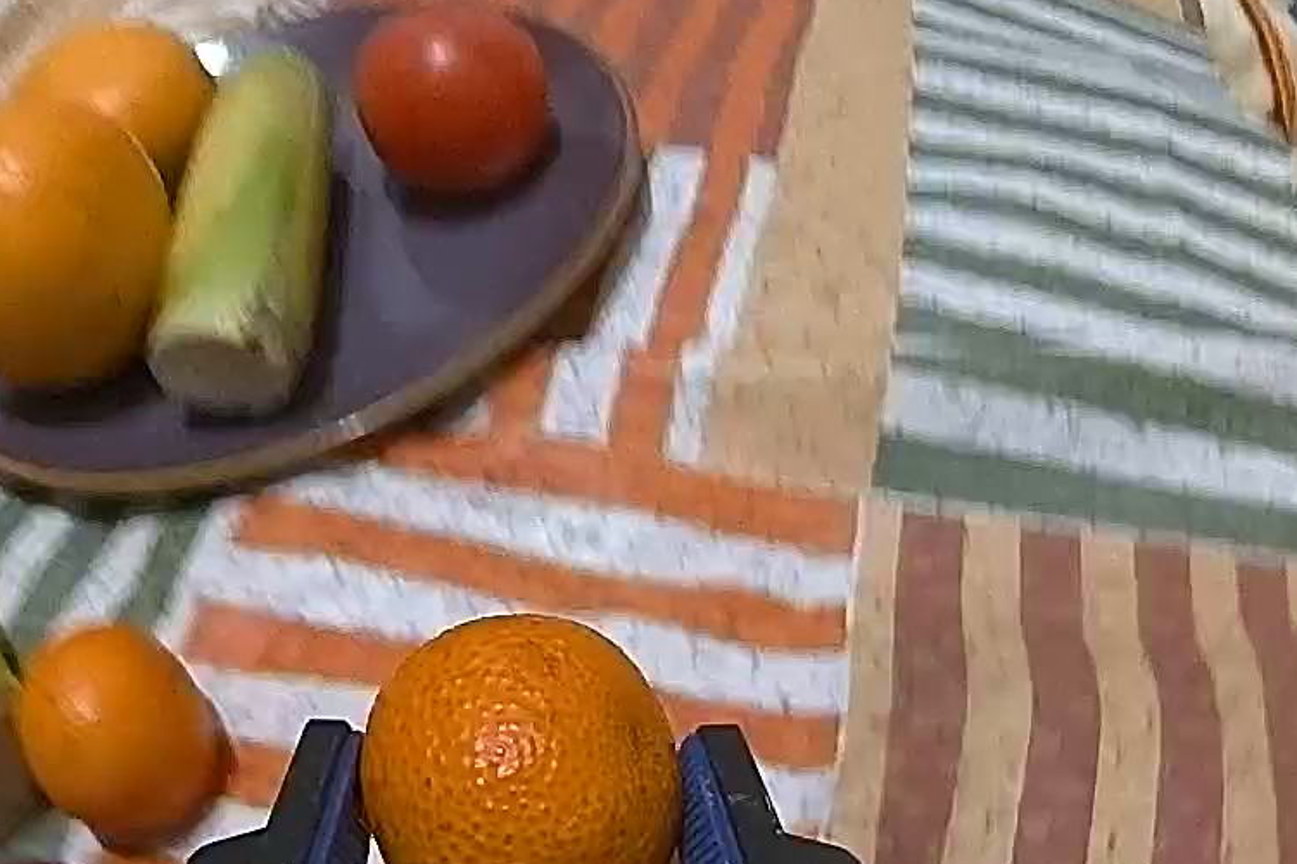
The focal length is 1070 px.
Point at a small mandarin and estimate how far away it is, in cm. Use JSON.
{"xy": [524, 776], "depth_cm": 10.1}
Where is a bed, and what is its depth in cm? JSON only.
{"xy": [1116, 427], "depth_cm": 19.2}
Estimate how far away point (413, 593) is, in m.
0.189
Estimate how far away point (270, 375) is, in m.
0.209
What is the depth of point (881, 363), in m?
0.210
